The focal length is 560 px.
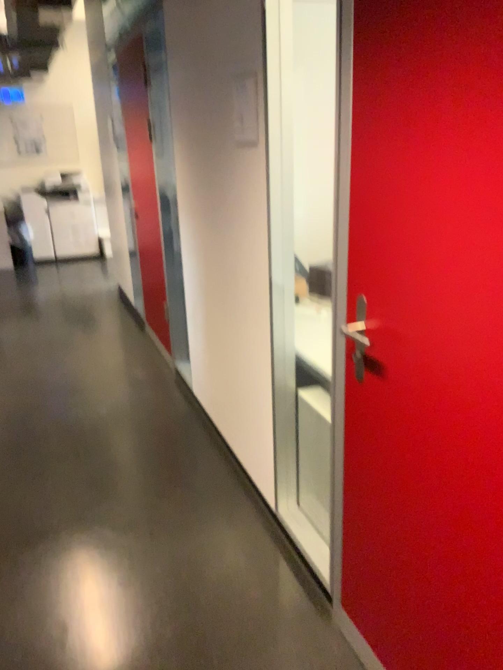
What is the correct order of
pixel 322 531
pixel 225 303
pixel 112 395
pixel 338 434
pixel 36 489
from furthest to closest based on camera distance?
pixel 112 395 > pixel 36 489 > pixel 225 303 > pixel 322 531 > pixel 338 434

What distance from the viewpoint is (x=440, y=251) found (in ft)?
3.58

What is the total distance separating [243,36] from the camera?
6.11ft

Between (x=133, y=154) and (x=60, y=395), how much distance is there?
5.60 ft

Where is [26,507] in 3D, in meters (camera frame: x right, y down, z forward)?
(-1.02, 0.82, 2.57)

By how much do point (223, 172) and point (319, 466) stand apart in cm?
121

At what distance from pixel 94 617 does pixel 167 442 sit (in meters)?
1.22

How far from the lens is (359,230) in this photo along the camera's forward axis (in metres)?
1.39

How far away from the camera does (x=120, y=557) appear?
7.32 feet

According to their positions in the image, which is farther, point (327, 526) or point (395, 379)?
point (327, 526)

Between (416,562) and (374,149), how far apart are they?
37.9 inches

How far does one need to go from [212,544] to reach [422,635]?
1104 mm

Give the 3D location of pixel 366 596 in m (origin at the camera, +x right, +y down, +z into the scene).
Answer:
(0.33, 0.77, 1.60)

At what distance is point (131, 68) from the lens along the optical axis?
3.62 m

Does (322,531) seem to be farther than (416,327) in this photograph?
Yes

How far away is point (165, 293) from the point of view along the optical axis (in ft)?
13.5

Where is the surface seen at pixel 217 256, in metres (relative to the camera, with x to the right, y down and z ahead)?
(-0.15, -0.32, 2.51)

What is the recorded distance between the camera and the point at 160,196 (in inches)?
151

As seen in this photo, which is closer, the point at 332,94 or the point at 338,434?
the point at 332,94

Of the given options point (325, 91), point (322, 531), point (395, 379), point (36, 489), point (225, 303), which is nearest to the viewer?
point (395, 379)

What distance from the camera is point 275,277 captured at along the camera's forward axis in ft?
6.46

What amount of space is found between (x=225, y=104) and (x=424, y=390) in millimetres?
1415

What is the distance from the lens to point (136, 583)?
6.86 feet
